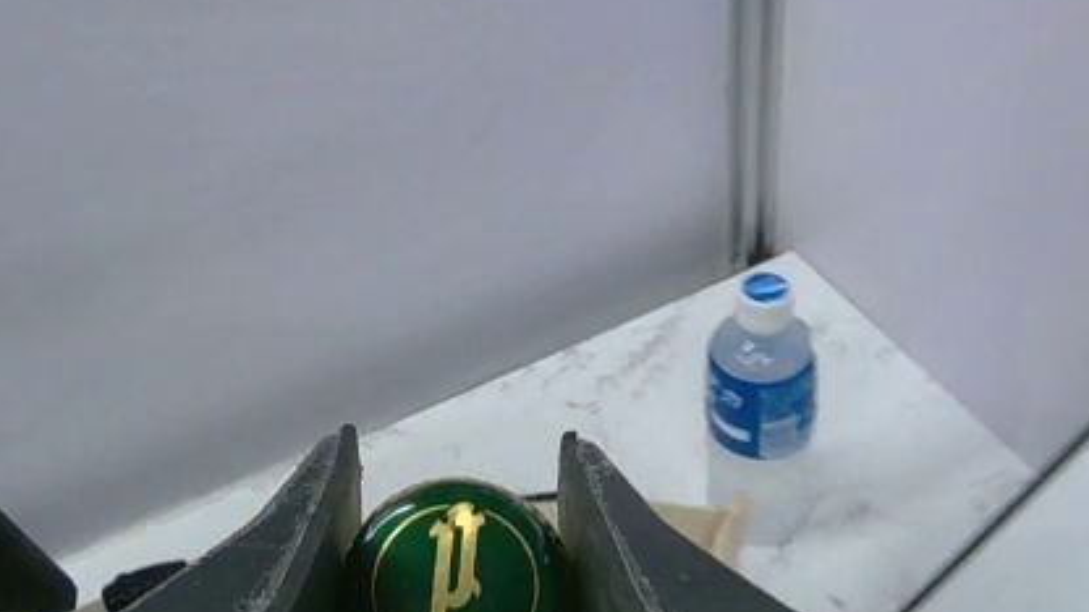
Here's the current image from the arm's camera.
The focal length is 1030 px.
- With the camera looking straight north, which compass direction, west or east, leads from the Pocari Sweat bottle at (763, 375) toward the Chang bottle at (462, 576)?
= west
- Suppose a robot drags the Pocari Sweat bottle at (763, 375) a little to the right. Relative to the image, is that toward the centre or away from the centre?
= away from the centre
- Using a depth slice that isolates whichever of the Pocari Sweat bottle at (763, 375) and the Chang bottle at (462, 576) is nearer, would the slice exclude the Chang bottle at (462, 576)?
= no
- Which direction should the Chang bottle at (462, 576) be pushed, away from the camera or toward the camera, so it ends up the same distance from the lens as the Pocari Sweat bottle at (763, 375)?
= away from the camera
